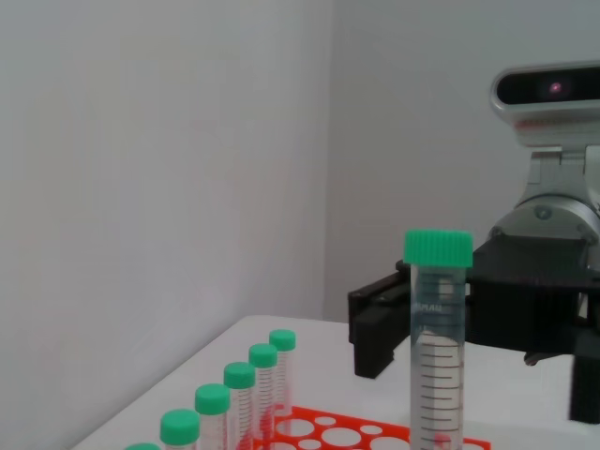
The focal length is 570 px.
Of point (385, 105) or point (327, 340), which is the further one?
point (385, 105)

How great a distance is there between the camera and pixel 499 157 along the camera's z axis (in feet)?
3.409

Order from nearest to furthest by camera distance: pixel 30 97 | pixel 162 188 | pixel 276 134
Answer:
pixel 30 97
pixel 162 188
pixel 276 134

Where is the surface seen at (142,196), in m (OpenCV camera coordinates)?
(-0.156, -0.032, 0.591)

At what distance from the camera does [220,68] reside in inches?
28.16

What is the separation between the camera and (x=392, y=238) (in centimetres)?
112.2

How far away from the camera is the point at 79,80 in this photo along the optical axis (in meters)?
0.497

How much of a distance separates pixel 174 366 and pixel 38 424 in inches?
8.07

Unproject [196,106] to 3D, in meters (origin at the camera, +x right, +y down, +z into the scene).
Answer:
(-0.114, -0.142, 0.672)

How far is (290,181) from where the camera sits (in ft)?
3.147

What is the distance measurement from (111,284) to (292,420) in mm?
227

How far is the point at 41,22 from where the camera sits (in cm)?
45.4

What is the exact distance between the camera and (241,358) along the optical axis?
2.305 ft

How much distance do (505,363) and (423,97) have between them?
21.29 inches

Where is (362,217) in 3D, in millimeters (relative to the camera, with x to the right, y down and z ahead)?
(137, -19, 1135)

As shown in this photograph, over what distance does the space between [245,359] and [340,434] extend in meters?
0.281

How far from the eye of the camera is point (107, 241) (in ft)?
1.795

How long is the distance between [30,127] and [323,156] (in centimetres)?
70.4

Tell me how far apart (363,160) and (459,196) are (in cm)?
19.4

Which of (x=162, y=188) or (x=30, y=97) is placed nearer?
(x=30, y=97)

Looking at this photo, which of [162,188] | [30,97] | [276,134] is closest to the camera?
[30,97]

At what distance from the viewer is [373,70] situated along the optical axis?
1.086m

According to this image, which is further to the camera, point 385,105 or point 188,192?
point 385,105
